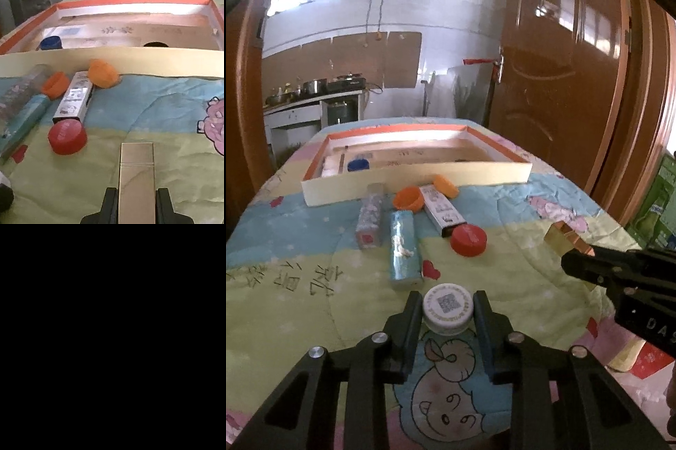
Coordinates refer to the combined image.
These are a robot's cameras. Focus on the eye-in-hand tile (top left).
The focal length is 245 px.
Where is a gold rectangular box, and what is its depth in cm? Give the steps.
Position in the image: (136, 197)
Edge pixels: (118, 196), (155, 196)
Size in the image = 155 - 118 = 37 px
Real size ≈ 1.7 cm
Depth = focal length * real size / size in the image = 245 * 1.7 / 37 = 11.3 cm
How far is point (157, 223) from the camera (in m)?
0.10
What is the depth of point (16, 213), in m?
0.14
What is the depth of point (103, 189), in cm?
15.7
